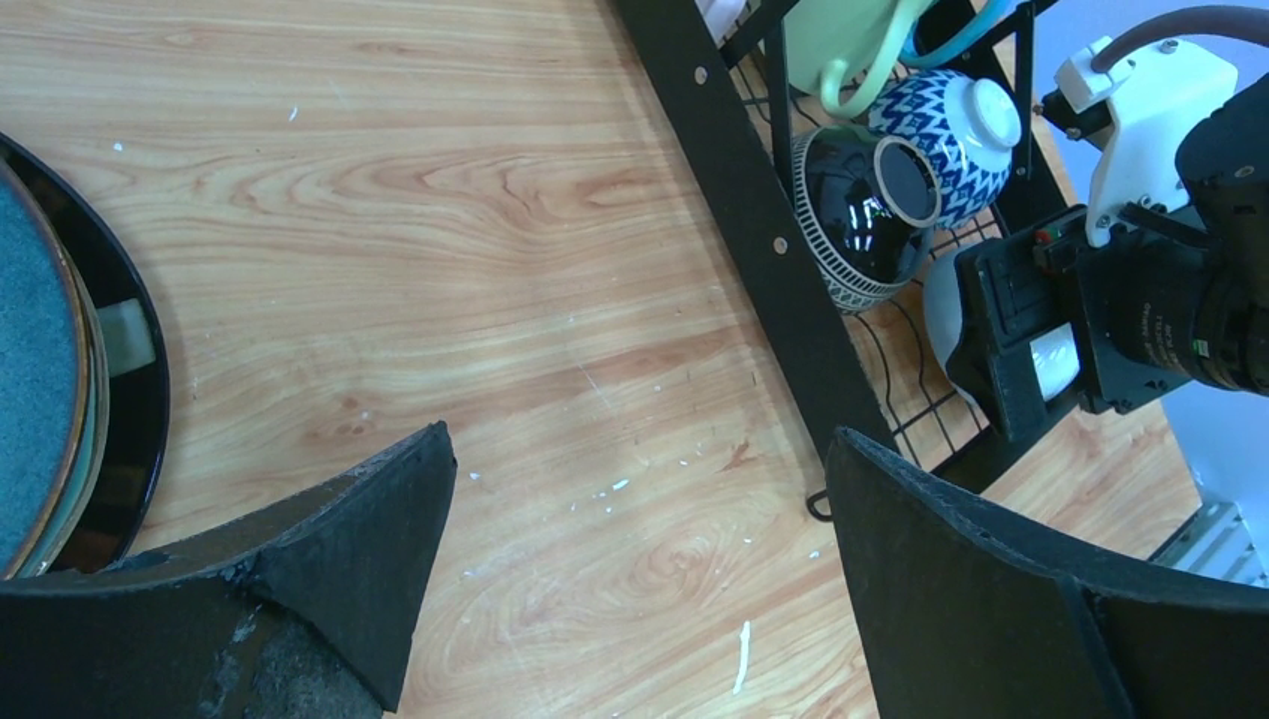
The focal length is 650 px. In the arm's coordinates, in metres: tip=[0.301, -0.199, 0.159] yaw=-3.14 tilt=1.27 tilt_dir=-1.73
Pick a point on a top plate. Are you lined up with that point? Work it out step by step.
Top plate: pixel (41, 321)
Where the gripper would land if lowered straight down: (474, 510)
Error right in the image: about -0.138 m
Error up in the image: about 0.034 m
Image right, in the arm's axes = (cos(yaw), sin(yaw)) = (cos(-3.14), sin(-3.14)) = (-1.000, -0.002)
Image up, in the arm's axes = (-sin(yaw), cos(yaw)) = (0.002, -1.000)
Move = error right * image right + error up * image up = -0.138 * (-1.000, -0.002) + 0.034 * (0.002, -1.000) = (0.138, -0.034) m
New position = tip + move = (0.301, -0.199) + (0.138, -0.034) = (0.439, -0.233) m
Length of the move = sqrt(0.138^2 + (-0.034)^2) = 0.142 m
Lined up (within 0.02 m)? 0.142 >= 0.02, so no
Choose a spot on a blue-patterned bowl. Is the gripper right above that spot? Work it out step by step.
Blue-patterned bowl: pixel (940, 108)
Where the gripper would land if lowered straight down: (474, 510)
Error right in the image: about 0.258 m
Error up in the image: about 0.268 m
Image right, in the arm's axes = (cos(yaw), sin(yaw)) = (cos(-3.14), sin(-3.14)) = (-1.000, -0.002)
Image up, in the arm's axes = (-sin(yaw), cos(yaw)) = (0.002, -1.000)
Move = error right * image right + error up * image up = 0.258 * (-1.000, -0.002) + 0.268 * (0.002, -1.000) = (-0.257, -0.269) m
New position = tip + move = (0.301, -0.199) + (-0.257, -0.269) = (0.044, -0.468) m
Length of the move = sqrt((-0.257)^2 + (-0.269)^2) = 0.372 m
Lined up (within 0.02 m)? 0.372 >= 0.02, so no
